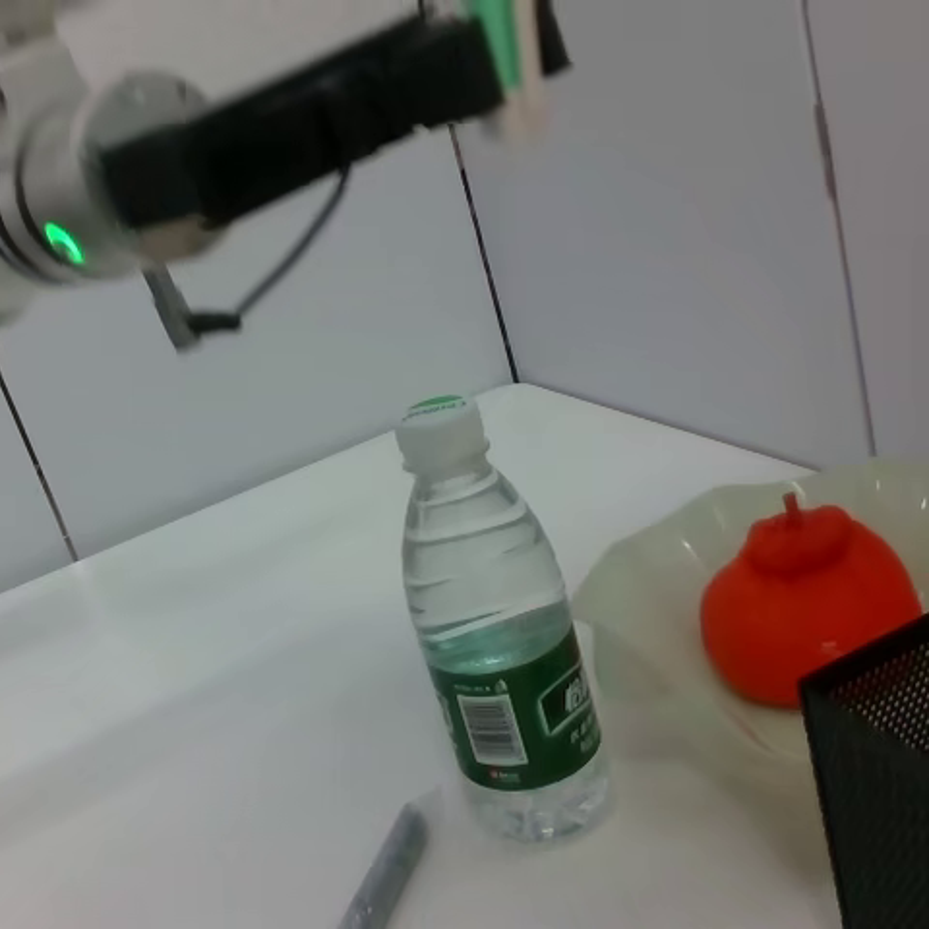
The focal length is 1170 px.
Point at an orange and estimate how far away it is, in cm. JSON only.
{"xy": [811, 602], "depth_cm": 48.1}
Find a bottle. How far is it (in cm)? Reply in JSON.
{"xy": [494, 660], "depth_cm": 43.6}
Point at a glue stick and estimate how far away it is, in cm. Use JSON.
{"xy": [386, 873], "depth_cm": 45.7}
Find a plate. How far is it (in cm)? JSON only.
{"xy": [649, 610], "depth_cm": 53.4}
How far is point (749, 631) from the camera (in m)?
0.491
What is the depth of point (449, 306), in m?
0.987
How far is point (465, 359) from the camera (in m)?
1.004
